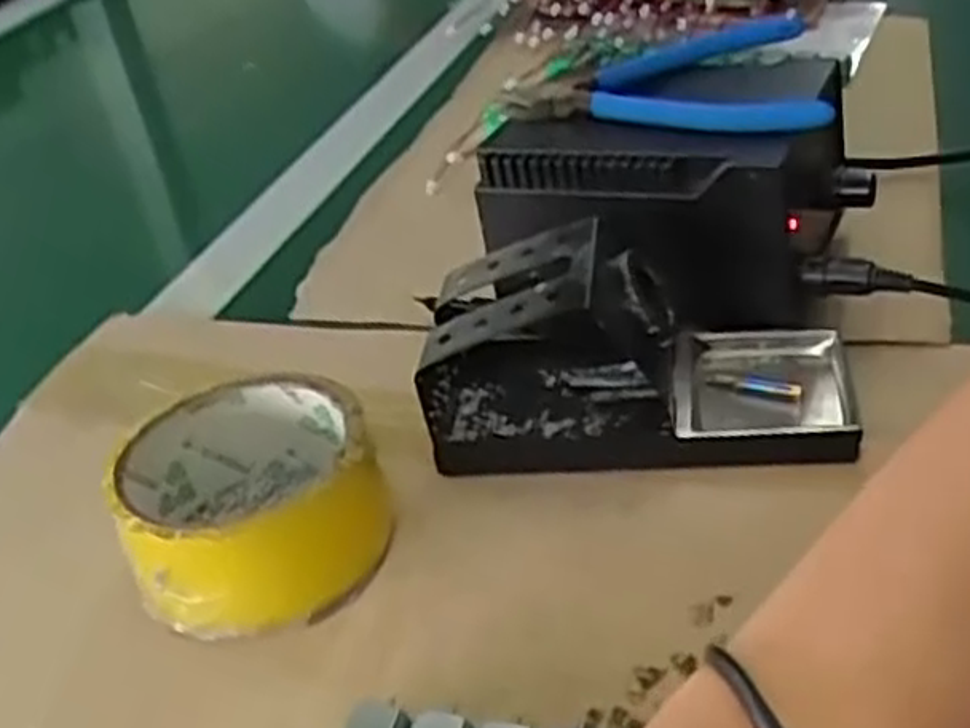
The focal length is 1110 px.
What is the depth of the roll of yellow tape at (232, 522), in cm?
38.3
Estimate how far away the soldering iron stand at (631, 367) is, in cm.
42.4
